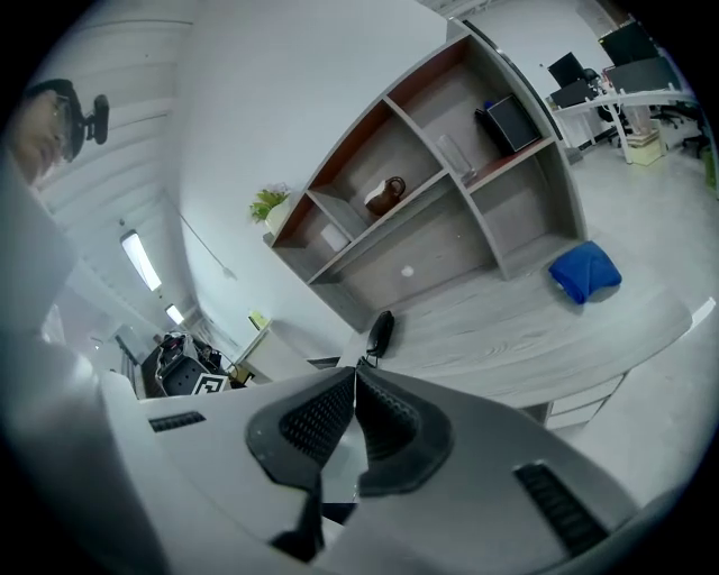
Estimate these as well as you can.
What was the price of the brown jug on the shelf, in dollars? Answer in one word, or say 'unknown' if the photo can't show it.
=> Unknown
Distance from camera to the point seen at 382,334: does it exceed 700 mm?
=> no
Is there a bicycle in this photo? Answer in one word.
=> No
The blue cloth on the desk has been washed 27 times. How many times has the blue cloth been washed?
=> The blue cloth has been washed 27 times.
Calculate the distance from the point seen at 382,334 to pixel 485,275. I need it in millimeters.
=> 394 mm
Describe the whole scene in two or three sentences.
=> A wide, tilted fisheye view shows a wood-grain desk with a shelf unit holding a brown jug, a clear container and a dark box-like item. A folded blue cloth and a black object rest on the desk, and the gripper's dark fingers are at the bottom. Behind are white walls, ceiling lights, a potted plant and office desks with monitors, and part of a person's face shows at the upper left.
